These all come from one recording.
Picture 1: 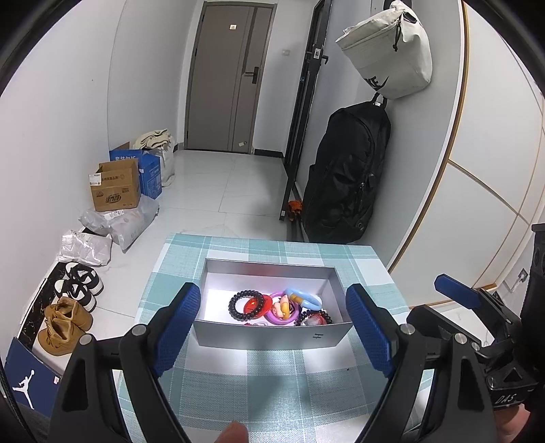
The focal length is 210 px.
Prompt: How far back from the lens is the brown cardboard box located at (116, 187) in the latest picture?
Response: Approximately 82.8 centimeters.

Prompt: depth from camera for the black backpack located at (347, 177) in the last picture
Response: About 50.2 centimeters.

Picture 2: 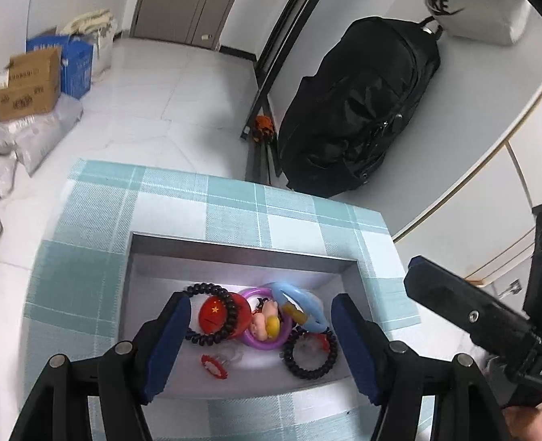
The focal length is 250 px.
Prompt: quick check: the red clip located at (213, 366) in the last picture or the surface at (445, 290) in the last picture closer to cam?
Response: The surface at (445, 290) in the last picture is closer.

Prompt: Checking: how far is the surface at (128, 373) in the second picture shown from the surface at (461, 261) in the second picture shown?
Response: Around 93.8 centimeters.

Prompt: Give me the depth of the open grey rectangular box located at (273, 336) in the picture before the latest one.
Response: Estimated at 20.8 centimeters.

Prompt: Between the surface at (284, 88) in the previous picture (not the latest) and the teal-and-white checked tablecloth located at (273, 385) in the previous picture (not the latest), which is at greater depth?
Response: The surface at (284, 88) in the previous picture (not the latest) is further.

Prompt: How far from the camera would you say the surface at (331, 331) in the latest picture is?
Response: 20.2 centimeters.

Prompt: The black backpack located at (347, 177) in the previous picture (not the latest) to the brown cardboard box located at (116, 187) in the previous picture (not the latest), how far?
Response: ~103.5 centimeters

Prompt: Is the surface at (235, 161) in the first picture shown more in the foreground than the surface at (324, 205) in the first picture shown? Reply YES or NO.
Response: NO

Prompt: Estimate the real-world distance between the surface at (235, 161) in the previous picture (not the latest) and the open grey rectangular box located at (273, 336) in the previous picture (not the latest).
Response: The distance is about 214.3 centimeters.

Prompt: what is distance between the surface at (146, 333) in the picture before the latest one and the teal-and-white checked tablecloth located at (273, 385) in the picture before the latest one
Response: Roughly 19.4 centimeters in a straight line.

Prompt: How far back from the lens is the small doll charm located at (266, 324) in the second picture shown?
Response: I'd estimate 17.6 centimeters.

